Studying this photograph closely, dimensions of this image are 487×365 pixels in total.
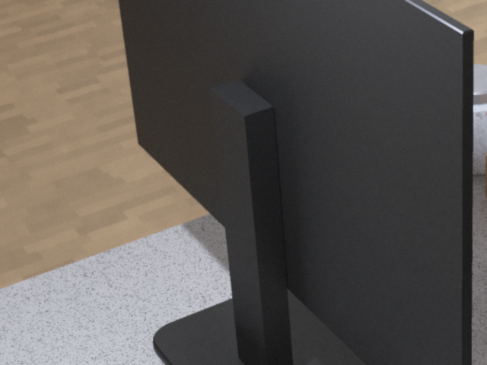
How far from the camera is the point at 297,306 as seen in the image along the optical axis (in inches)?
51.85

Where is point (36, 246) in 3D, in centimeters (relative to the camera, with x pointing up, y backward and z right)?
(-13.5, -300.9, -43.7)

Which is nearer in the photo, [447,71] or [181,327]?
[447,71]

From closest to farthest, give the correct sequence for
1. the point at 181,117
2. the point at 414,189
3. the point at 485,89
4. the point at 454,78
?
the point at 454,78 < the point at 414,189 < the point at 181,117 < the point at 485,89

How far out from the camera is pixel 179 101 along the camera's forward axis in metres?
1.26

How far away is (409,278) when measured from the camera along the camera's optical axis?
38.56 inches

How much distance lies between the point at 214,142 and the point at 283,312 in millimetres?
157

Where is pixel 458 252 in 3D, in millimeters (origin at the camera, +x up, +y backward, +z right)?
(-44, -907, 136)

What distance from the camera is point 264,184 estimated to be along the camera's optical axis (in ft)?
3.66

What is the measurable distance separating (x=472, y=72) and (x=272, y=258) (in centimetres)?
35.5

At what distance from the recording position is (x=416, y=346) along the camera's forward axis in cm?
100.2

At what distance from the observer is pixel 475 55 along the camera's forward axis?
3.59 m

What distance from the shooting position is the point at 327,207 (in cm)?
105.9

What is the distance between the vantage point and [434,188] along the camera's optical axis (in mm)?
909

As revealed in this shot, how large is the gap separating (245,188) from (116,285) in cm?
30.8

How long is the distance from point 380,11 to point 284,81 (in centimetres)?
17.2

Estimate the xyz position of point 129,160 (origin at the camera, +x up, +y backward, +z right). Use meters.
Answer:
(0.050, -3.280, -0.261)

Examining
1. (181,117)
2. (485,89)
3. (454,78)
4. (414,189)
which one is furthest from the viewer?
(485,89)

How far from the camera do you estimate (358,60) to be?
37.14 inches

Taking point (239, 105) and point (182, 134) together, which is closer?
point (239, 105)

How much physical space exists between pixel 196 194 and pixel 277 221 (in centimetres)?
17.7

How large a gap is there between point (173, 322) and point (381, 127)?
0.43 m

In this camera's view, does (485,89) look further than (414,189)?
Yes
